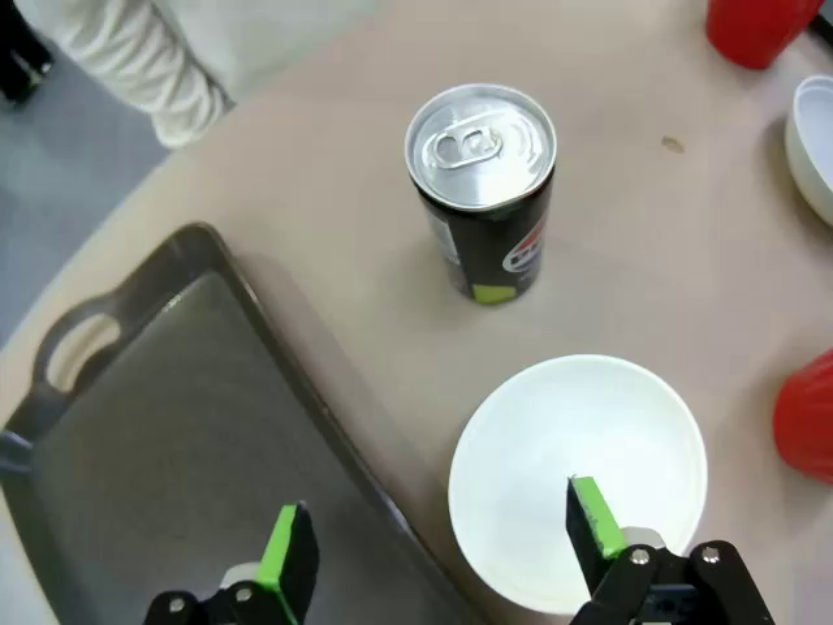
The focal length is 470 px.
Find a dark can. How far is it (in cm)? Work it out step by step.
Pixel: (482, 146)
Opposite edges: (419, 194), (548, 194)
Size in the image = 548 - 419 = 129 px
True size ~ 4.4 cm
Distance = focal length * true size / size in the image = 470 * 4.4 / 129 = 16.0 cm
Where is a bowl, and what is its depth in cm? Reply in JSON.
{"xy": [596, 417], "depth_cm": 18.3}
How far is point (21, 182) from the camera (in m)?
1.410
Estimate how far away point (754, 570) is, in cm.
19.1
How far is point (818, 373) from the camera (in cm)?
16.9
